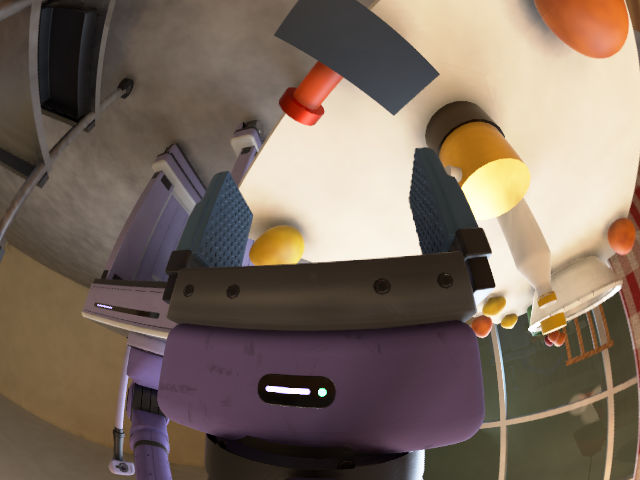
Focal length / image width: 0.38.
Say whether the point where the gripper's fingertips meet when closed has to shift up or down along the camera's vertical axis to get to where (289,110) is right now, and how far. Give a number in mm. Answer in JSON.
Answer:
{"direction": "up", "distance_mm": 86}

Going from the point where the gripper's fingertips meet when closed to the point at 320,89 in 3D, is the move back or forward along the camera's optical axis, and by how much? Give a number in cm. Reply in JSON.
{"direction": "forward", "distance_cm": 5.7}

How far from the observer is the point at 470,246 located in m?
0.07

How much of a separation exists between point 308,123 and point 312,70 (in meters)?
0.05

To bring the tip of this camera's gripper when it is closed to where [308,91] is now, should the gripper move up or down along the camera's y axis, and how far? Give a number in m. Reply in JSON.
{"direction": "up", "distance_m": 0.100}

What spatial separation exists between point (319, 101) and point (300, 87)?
0.02 meters

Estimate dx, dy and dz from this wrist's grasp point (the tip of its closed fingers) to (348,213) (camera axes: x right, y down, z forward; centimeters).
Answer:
(5.0, -1.8, 31.3)

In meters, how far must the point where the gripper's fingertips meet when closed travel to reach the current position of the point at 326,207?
0.30

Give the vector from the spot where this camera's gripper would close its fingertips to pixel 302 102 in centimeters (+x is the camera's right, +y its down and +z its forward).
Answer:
(-1.7, -9.4, 6.8)

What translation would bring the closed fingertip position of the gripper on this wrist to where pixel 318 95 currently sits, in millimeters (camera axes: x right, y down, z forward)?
(-3, -97, 62)

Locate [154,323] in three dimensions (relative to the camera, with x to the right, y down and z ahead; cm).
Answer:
(-40.2, 20.3, 47.6)

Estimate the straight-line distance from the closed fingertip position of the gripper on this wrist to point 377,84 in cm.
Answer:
9.6

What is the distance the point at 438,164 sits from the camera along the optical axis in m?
0.10

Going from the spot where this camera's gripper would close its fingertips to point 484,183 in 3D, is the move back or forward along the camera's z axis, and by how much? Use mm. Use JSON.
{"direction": "forward", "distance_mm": 80}

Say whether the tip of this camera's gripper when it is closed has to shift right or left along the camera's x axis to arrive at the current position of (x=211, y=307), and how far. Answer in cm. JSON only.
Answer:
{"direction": "left", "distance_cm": 3.5}

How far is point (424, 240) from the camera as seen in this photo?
10.5 cm

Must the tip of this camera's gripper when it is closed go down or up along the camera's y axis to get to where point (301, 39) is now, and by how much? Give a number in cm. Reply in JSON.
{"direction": "up", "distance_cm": 10.4}

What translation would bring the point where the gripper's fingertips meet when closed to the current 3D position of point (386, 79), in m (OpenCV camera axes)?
(0.047, -0.087, 0.019)

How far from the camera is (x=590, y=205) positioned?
347mm

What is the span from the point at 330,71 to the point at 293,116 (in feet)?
0.17
